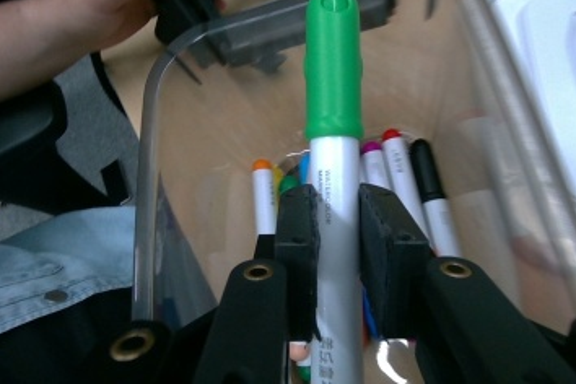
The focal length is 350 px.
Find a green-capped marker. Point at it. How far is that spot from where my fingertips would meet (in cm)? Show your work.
Where the fingertips would meet: pixel (333, 209), depth ≈ 11.2 cm
Green-capped marker: pixel (332, 69), depth ≈ 10.0 cm
Forward = object depth − fingertip depth = 10.0 − 11.2 = -1.2 cm
Right of the fingertips ≈ -0.1 cm
Down from the fingertips ≈ -4.0 cm
Distance = √(forward² + right² + down²) = √((-1.2)² + (-0.1)² + (-4.0)²) = 4.2 cm
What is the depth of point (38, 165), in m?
0.396
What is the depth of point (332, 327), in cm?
8.9
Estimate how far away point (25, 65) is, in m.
0.310
